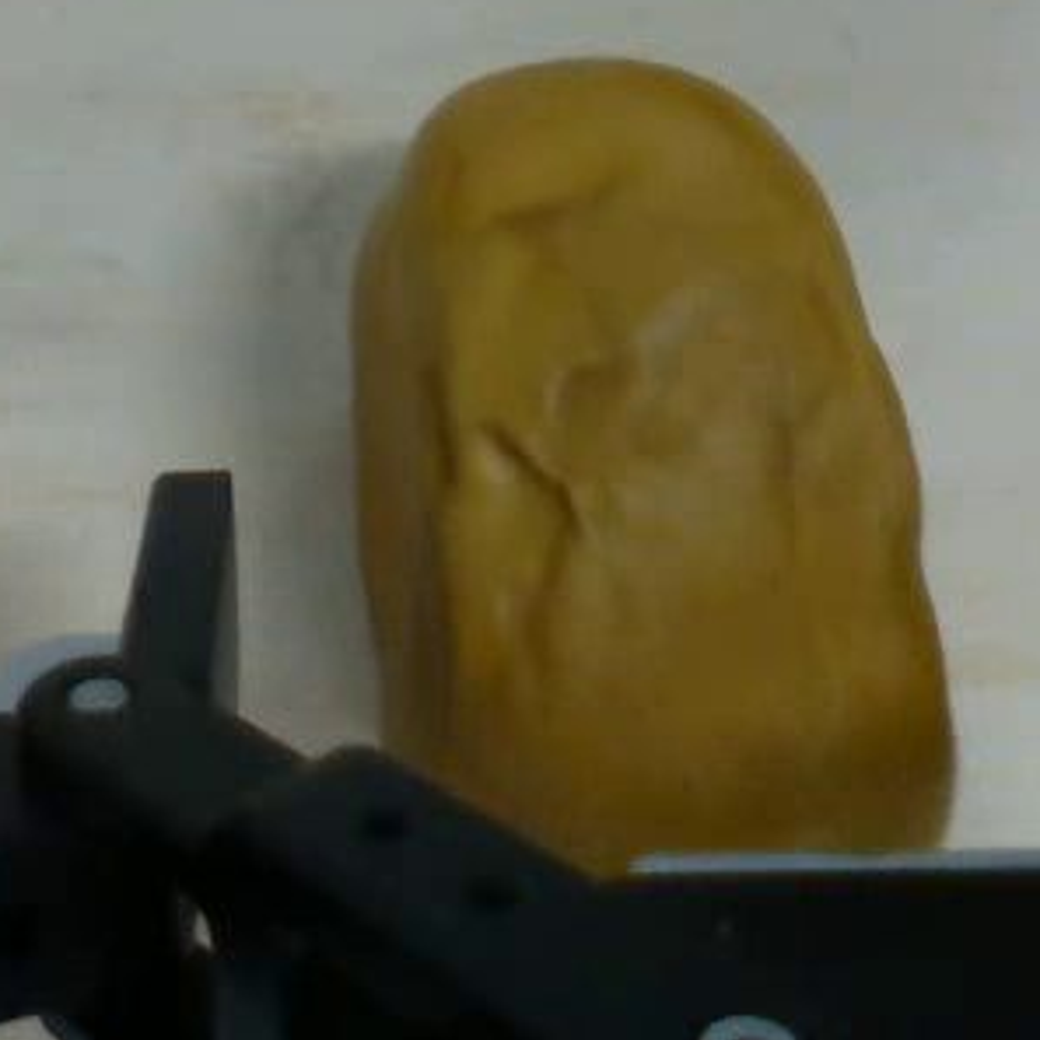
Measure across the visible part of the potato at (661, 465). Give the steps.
Actual span ≈ 5.1 cm
Edges: (357, 507), (909, 431)
Apparent span = √((909 - 357)² + (507 - 431)²) = 557 px
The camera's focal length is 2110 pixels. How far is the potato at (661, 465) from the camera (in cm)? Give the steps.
Distance from the camera = focal length · actual span / apparent span = 2110 · 5.1 / 557 = 19.3 cm
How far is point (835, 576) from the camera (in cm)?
18.1
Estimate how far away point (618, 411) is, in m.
0.182
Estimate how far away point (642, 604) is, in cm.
17.7
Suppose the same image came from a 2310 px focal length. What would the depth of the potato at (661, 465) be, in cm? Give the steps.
Distance from the camera = focal length · actual span / apparent span = 2310 · 5.1 / 557 = 21.2 cm
